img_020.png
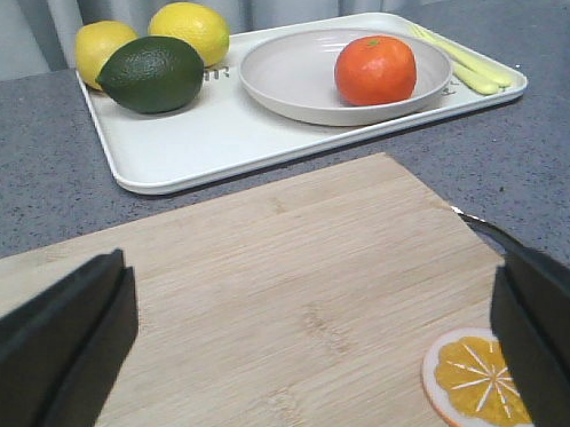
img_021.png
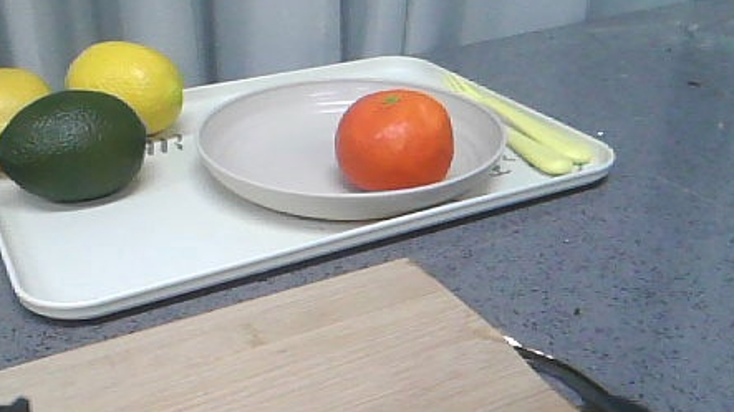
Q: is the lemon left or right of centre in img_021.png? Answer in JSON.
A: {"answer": "left"}
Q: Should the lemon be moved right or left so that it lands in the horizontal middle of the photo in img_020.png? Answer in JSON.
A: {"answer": "right"}
